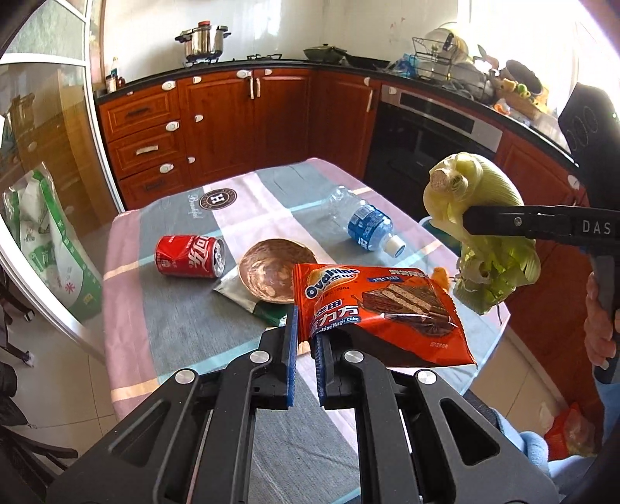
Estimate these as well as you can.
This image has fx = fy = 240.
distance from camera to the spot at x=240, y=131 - 119.7 cm.
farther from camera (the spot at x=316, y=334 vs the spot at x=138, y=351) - The spot at x=138, y=351.
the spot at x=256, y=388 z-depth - 6.6 cm.
